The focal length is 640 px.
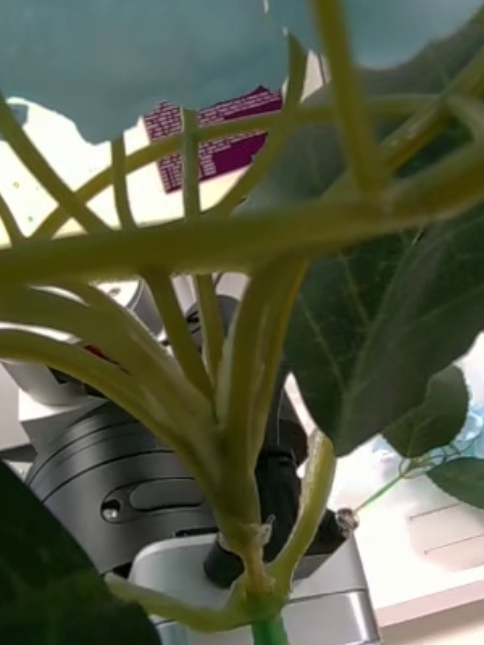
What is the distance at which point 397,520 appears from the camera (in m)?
0.59

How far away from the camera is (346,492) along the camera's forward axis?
641 mm

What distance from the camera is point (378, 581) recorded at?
1.721ft

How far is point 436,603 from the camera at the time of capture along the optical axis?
46.6cm

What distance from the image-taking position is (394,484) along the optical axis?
63.0 centimetres

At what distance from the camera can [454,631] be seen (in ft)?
1.54
